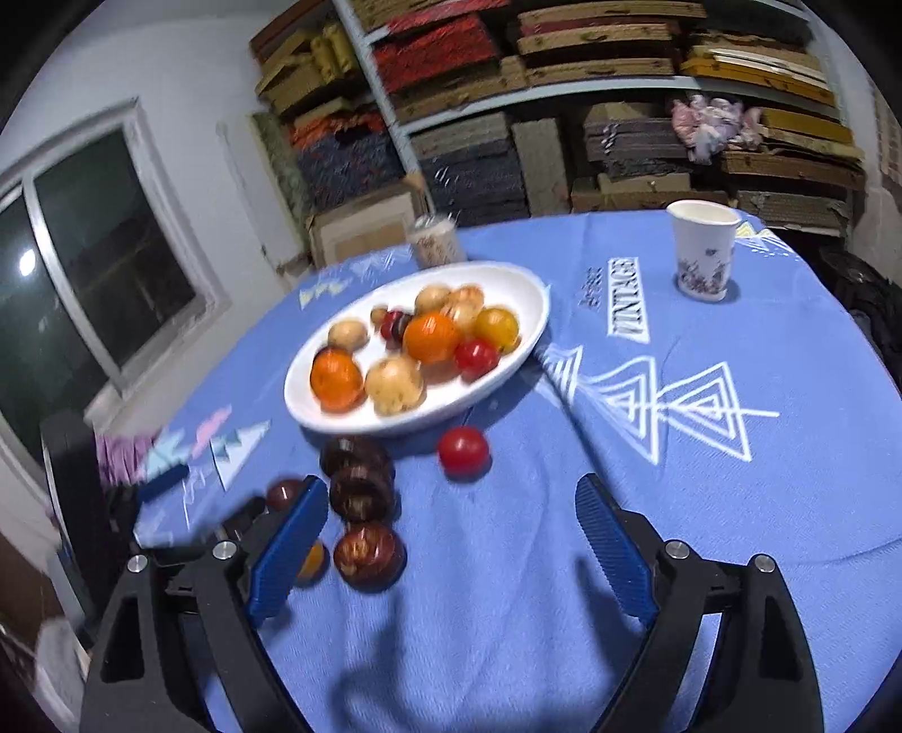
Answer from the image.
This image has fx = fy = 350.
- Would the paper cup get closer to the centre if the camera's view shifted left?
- no
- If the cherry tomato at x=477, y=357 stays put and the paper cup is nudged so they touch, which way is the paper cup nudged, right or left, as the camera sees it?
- left
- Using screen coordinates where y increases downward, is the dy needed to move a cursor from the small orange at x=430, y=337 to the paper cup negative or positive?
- negative
